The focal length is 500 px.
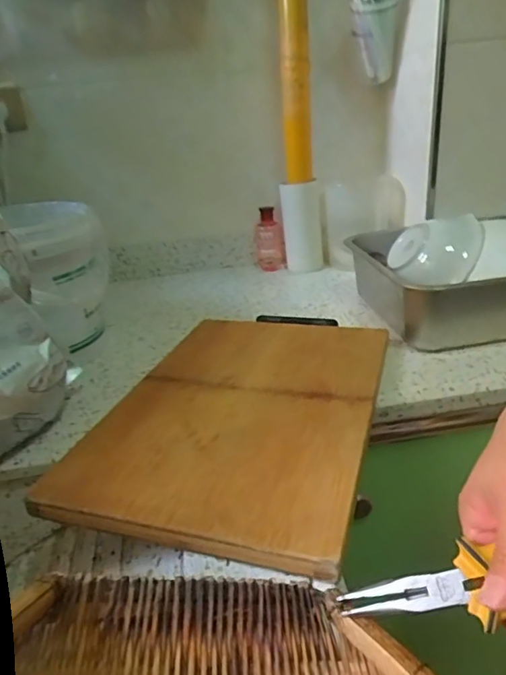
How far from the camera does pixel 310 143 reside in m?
0.978

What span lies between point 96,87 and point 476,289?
0.710 metres

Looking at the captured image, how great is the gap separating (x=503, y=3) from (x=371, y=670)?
93.8cm

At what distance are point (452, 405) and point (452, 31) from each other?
0.579m

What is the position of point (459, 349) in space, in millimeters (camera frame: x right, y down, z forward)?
(268, 16, 649)

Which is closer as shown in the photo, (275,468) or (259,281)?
(275,468)

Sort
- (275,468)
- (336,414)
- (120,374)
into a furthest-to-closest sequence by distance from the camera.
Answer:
(120,374) → (336,414) → (275,468)

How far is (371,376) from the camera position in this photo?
584 mm

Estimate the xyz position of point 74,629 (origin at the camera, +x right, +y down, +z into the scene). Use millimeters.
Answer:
(-98, 160, 274)

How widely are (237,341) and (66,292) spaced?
0.228 meters

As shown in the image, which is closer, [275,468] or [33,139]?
[275,468]

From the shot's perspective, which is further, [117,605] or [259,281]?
[259,281]

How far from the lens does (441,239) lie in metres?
0.708

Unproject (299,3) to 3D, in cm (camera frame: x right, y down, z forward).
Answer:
(7.7, -55.0, 82.5)

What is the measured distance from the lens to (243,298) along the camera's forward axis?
88.9 cm

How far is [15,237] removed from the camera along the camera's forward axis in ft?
1.855

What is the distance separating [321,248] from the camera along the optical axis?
40.35 inches

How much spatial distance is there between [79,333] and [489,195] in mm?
771

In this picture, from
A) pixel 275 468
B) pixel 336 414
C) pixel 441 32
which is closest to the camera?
pixel 275 468

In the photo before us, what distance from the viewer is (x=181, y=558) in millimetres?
404

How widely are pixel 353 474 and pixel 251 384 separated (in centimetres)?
18.8

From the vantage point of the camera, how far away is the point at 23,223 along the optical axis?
752mm

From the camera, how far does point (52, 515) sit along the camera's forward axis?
432 millimetres
